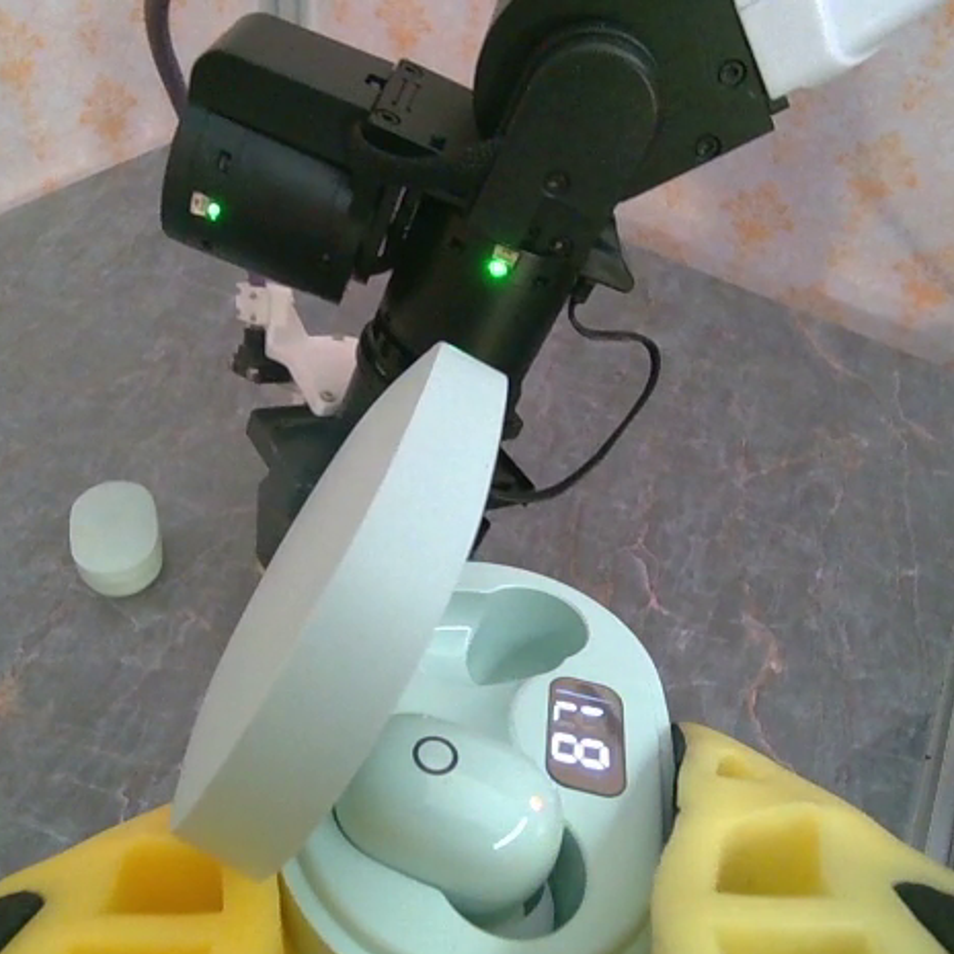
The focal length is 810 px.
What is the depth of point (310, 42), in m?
0.232
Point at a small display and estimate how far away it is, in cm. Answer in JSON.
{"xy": [585, 717], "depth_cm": 8.7}
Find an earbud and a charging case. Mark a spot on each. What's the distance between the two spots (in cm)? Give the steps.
Earbud: at (446, 805), depth ≈ 6.9 cm
Charging case: at (372, 624), depth ≈ 5.5 cm
Offset across the image ≈ 1.8 cm
Depth offset = 6.9 − 5.5 = 1.4 cm
Total distance = √(offset across the image² + depth offset²) = √(1.8² + 1.4²) = 2.3 cm
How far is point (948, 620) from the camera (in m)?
0.433
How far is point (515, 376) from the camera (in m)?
0.269
